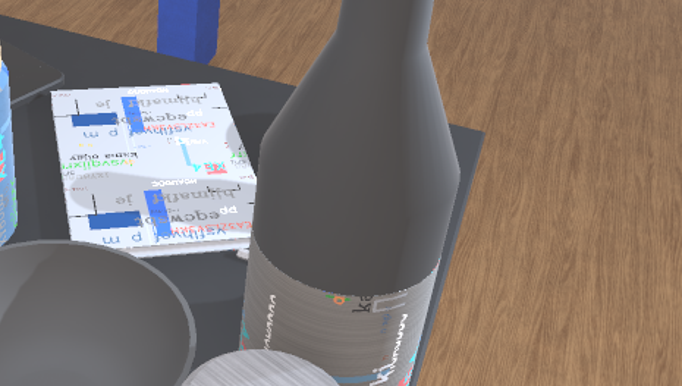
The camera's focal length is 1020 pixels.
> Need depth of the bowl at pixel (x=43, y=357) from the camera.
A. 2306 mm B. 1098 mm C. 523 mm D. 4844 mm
C. 523 mm
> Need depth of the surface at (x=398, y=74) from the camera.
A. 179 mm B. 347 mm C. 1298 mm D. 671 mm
B. 347 mm
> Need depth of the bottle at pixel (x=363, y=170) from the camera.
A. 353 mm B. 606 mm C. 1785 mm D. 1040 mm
A. 353 mm
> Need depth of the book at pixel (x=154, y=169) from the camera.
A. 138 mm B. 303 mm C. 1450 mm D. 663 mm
D. 663 mm
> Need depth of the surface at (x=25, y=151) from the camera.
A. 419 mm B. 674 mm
B. 674 mm
